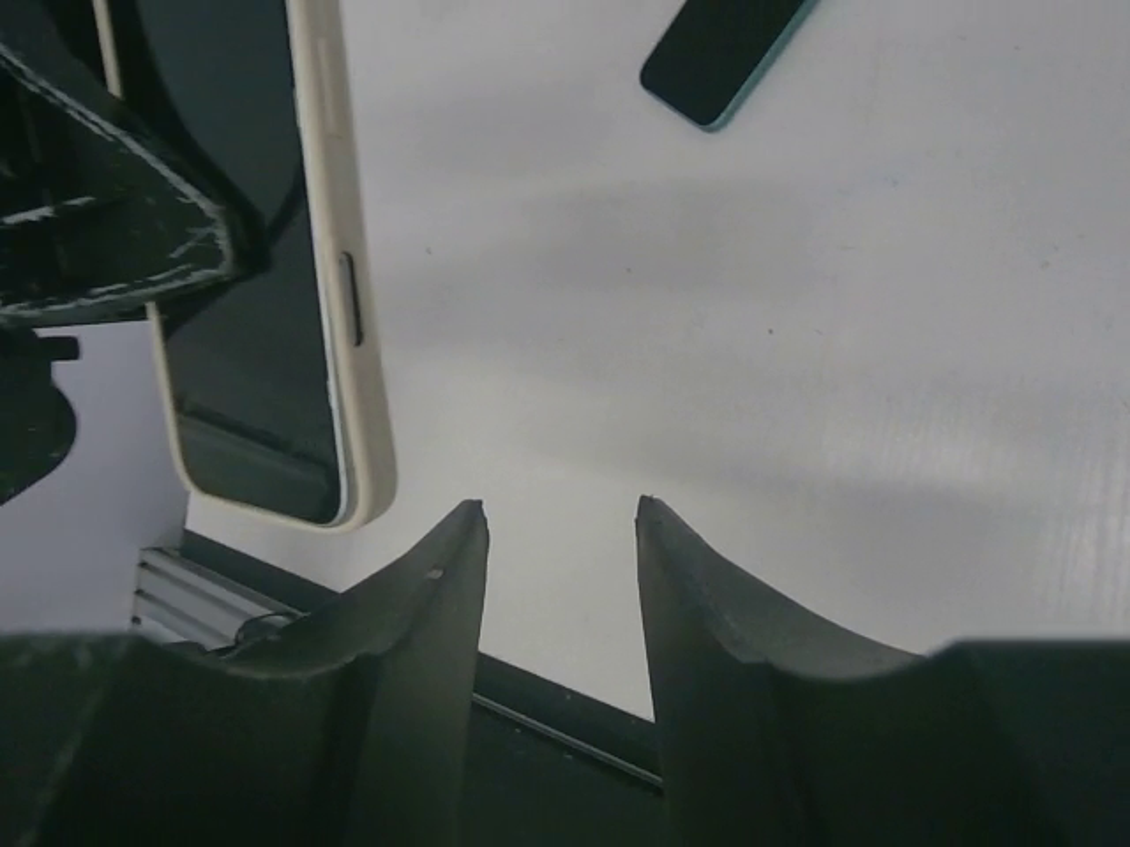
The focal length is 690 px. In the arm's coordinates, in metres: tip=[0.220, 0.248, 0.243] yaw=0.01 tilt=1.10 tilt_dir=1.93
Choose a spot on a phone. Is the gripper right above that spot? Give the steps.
Phone: at (719, 44)
Going straight down, the gripper lands at: (828, 510)
Offset right in the picture ≈ -0.042 m
Offset up in the picture ≈ 0.258 m
Picture right, in the arm's axes = (cos(yaw), sin(yaw)) = (cos(0.01), sin(0.01)) = (1.000, 0.010)
Picture up, in the arm's axes = (-sin(yaw), cos(yaw)) = (-0.010, 1.000)
Move = offset right · picture right + offset up · picture up = -0.042 · (1.000, 0.010) + 0.258 · (-0.010, 1.000) = (-0.045, 0.258) m
Target = tip + move = (0.220, 0.248) + (-0.045, 0.258) = (0.175, 0.506) m
Distance to move = √((-0.045)² + 0.258²) = 0.262 m
Lined up (within 0.02 m)? 0.262 ≥ 0.02, so no
